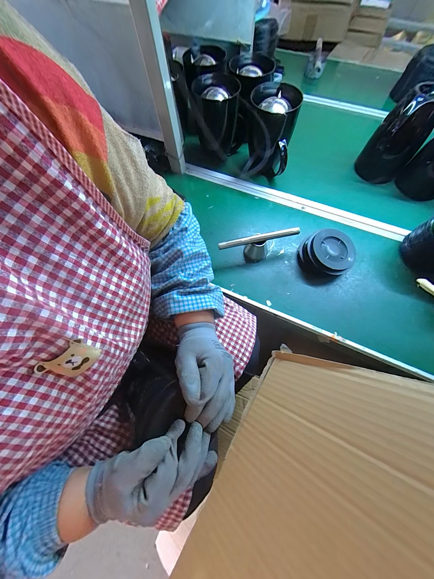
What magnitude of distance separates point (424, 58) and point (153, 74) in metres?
1.053

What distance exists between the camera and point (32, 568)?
0.671ft

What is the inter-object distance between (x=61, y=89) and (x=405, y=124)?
768 millimetres

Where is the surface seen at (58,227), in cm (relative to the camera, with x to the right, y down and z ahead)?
(-13.2, -5.2, 16.9)

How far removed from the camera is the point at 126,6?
0.383m

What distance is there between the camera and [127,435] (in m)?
0.311

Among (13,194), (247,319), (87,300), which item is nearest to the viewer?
(13,194)

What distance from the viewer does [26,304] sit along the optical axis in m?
0.143

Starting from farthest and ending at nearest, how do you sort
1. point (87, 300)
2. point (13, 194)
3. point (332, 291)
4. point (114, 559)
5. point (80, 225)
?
point (114, 559)
point (332, 291)
point (87, 300)
point (80, 225)
point (13, 194)

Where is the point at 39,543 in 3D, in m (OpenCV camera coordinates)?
(-0.185, 0.265, 0.211)

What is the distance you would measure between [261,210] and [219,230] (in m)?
0.142

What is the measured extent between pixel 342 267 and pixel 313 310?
123 mm

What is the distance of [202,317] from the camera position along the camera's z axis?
0.317 meters

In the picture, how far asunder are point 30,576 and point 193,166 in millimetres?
841

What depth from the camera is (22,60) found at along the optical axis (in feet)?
0.443

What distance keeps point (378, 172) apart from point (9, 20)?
34.90 inches

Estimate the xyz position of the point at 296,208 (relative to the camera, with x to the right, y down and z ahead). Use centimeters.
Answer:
(23.8, -24.3, 60.8)

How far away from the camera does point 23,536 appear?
20.5 centimetres

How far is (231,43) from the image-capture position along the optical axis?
810 millimetres

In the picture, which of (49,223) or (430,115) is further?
(430,115)

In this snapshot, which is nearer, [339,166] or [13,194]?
[13,194]

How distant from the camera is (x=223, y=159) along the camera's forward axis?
74.1cm
